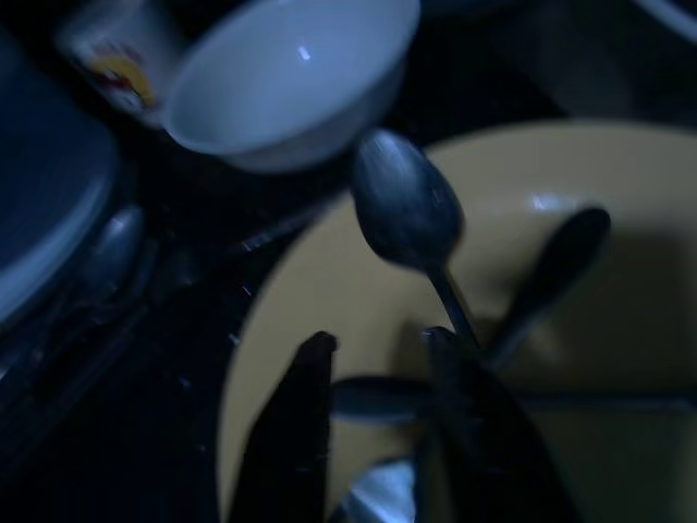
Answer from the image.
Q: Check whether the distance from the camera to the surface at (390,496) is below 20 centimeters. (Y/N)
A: Y
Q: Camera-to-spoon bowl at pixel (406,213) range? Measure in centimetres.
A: 14.7
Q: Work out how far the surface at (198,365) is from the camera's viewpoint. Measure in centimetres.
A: 20.9
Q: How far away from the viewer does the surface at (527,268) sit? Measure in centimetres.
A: 16.8
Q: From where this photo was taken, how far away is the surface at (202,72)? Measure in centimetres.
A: 28.4
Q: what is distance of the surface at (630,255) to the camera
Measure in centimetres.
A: 15.5
